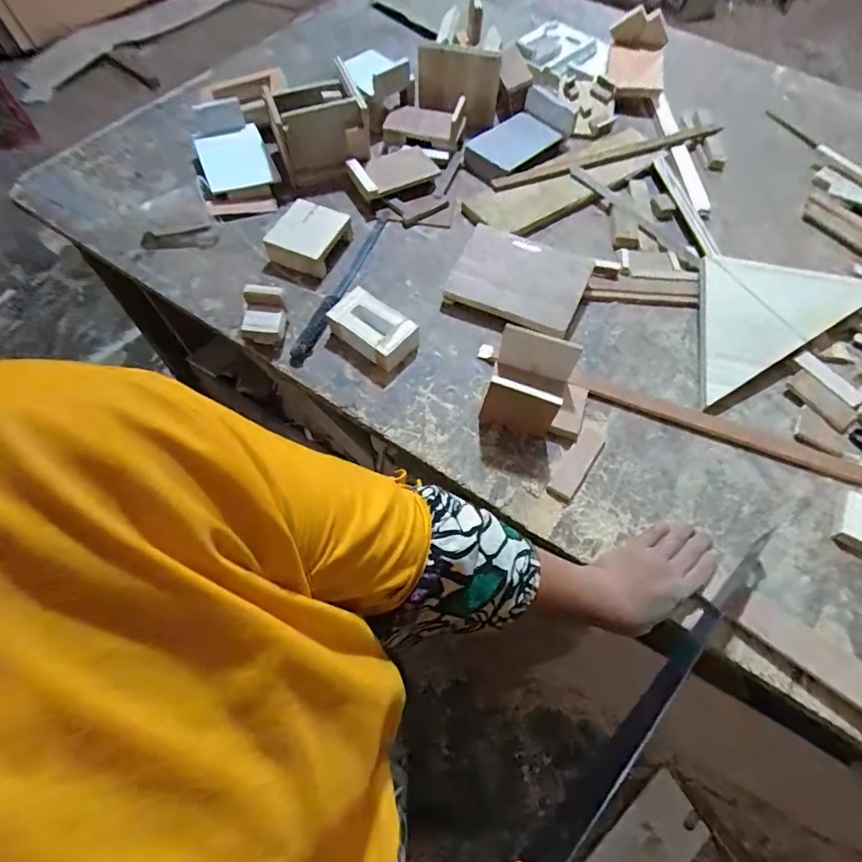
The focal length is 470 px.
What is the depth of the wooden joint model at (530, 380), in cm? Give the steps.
Edge pixels: (544, 334), (515, 432)
Real size ≈ 12.4 cm
Apparent size = sqrt((544 - 515)^2 + (432 - 334)^2) = 102 px
Depth = focal length * real size / apparent size = 470 * 12.4 / 102 = 57.1 cm
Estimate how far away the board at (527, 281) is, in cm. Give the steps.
Edge pixels: (456, 261), (581, 300)
Real size ≈ 18.2 cm
Apparent size = sqrt((581 - 456)^2 + (300 - 261)^2) = 131 px
Depth = focal length * real size / apparent size = 470 * 18.2 / 131 = 65.3 cm
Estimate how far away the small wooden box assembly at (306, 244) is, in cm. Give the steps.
Edge pixels: (280, 216), (349, 239)
Real size ≈ 10.7 cm
Apparent size = sqrt((349 - 280)^2 + (239 - 216)^2) = 73 px
Depth = focal length * real size / apparent size = 470 * 10.7 / 73 = 68.9 cm
